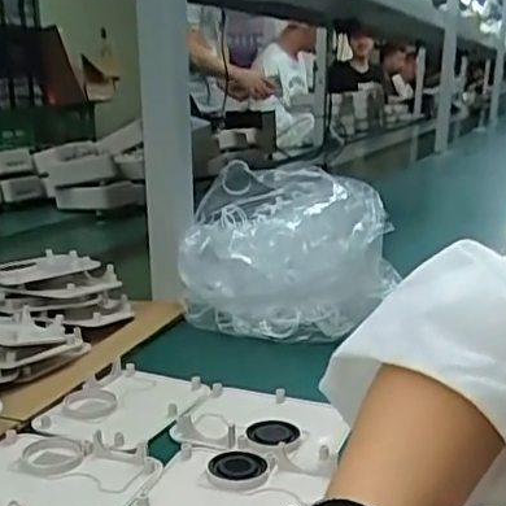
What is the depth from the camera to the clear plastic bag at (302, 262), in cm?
79.6
